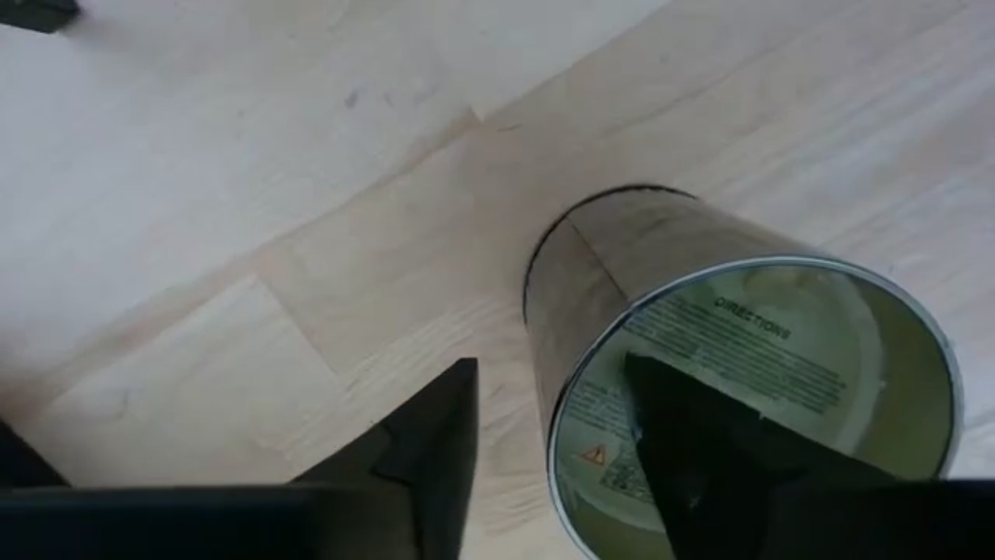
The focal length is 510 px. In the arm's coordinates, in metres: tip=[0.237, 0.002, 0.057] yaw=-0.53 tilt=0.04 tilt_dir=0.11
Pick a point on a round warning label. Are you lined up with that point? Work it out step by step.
Round warning label: at (765, 329)
Spot straight below the gripper: (548, 373)
Error right in the image ≈ 0.042 m
Error up in the image ≈ 0.013 m
Image right, in the arm's axes = (cos(yaw), sin(yaw)) = (cos(-0.53), sin(-0.53)) = (0.863, -0.506)
Image up, in the arm's axes = (-sin(yaw), cos(yaw)) = (0.506, 0.863)
Move = error right * image right + error up * image up = 0.042 * (0.863, -0.506) + 0.013 * (0.506, 0.863) = (0.043, -0.010) m
Target = tip + move = (0.237, 0.002) + (0.043, -0.010) = (0.280, -0.008) m
Distance to move = sqrt(0.043^2 + (-0.010)^2) = 0.044 m
Lined up (within 0.02 m)? 0.044 >= 0.02, so no
